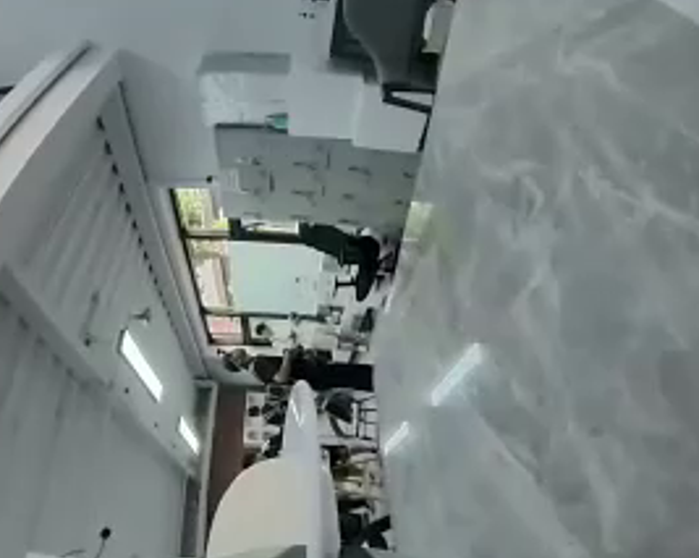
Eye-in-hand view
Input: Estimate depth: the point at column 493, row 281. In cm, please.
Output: 36.4 cm.
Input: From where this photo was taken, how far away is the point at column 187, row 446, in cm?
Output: 454.5 cm.
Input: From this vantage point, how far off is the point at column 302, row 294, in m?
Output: 5.183 m.
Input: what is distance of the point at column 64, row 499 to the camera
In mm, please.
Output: 2269 mm.
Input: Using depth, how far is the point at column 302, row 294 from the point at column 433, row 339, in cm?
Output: 474.1 cm.
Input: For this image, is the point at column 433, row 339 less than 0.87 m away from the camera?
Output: Yes.
